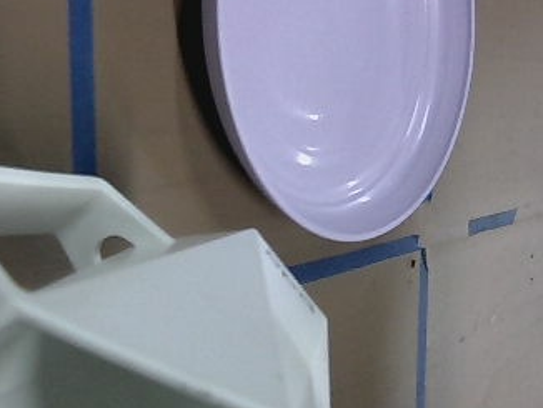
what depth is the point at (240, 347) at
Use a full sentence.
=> The estimated depth of the point at (240, 347) from the camera is 0.158 meters.
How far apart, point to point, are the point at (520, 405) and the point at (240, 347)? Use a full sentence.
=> In the real scene, the point at (520, 405) and the point at (240, 347) are separated by 0.489 meters, point to point.
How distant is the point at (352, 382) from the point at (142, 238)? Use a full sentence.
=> The distance separating the point at (142, 238) and the point at (352, 382) is roughly 0.211 meters.
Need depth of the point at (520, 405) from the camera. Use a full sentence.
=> From the lens, the point at (520, 405) is about 0.588 meters away.
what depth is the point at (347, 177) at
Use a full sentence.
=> Looking through the camera, the point at (347, 177) is about 0.379 meters away.
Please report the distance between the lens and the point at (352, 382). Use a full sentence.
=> The range from the camera to the point at (352, 382) is 0.410 meters.
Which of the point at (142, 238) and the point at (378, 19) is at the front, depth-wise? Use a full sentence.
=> Of the point at (142, 238) and the point at (378, 19), the camera is closer to the point at (142, 238).
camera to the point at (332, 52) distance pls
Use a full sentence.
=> Relative to the camera, the point at (332, 52) sits at a depth of 0.366 meters.
